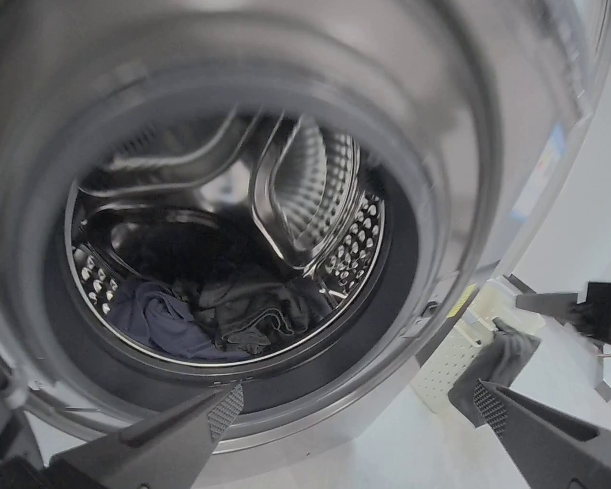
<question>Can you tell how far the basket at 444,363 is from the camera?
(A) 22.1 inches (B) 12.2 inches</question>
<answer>A</answer>
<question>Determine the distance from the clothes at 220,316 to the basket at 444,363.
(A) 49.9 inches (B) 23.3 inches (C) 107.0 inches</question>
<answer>B</answer>
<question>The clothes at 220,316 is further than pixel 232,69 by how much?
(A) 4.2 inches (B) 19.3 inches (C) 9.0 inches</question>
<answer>C</answer>
